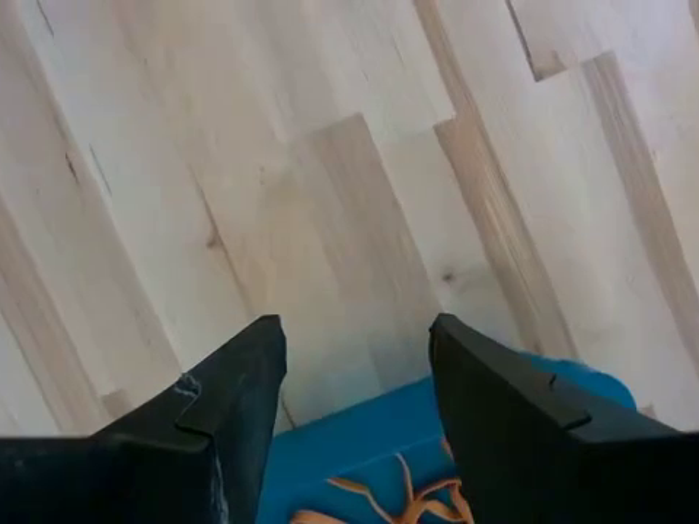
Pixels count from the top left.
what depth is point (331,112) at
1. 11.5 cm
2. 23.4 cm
2

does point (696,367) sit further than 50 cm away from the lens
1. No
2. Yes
1

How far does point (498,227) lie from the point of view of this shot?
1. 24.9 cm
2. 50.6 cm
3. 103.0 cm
1

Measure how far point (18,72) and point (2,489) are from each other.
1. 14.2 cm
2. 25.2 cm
2

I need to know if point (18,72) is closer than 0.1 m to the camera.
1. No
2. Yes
1

